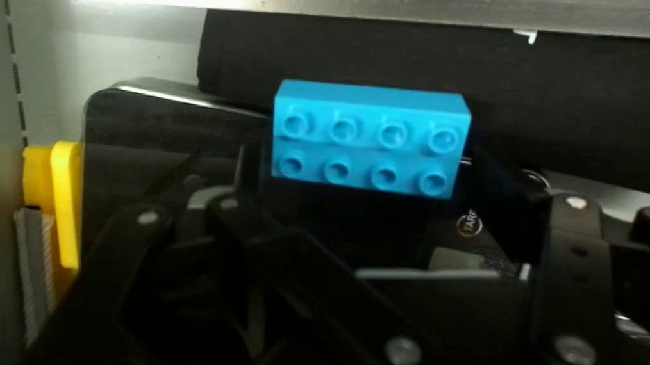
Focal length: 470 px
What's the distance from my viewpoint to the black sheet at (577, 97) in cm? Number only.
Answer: 17.3
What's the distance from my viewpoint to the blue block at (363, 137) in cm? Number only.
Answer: 15.5
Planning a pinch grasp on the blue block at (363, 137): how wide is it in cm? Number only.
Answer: 3.6
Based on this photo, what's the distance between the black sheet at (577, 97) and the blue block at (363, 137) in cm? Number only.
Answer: 8.5
